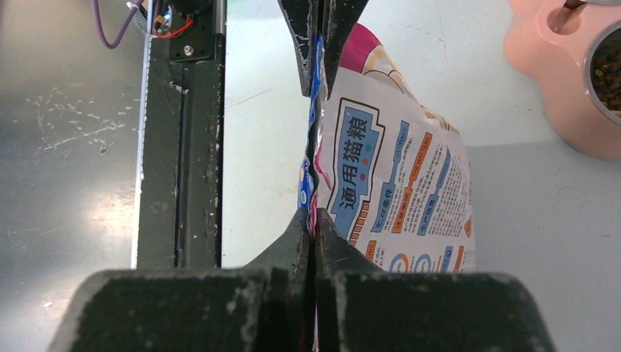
Let me know the depth of the surface at <80, 34>. In cm, please. No need to be exact. Answer: 52 centimetres.
Let me know the depth of the surface at <15, 171>. In cm, please. No need to be exact. Answer: 50 centimetres.
Let me know the depth of the surface at <578, 270>. In cm, please. No need to be exact. Answer: 36 centimetres.
Let me know the depth of the surface at <187, 72>. In cm, please. No need to be exact. Answer: 47 centimetres.
Let me know the depth of the surface at <424, 145>. In cm, please. No need to be exact. Answer: 21 centimetres.
Let me know the depth of the surface at <36, 108>. In cm, please. No need to be exact. Answer: 51 centimetres.
need distance the surface at <80, 34> to the surface at <578, 270>
In cm, please. No need to be exact. Answer: 78 centimetres.
Where along the depth axis is the surface at <521, 211>, counting from the camera? In cm, please. No need to be exact. Answer: 37 centimetres.
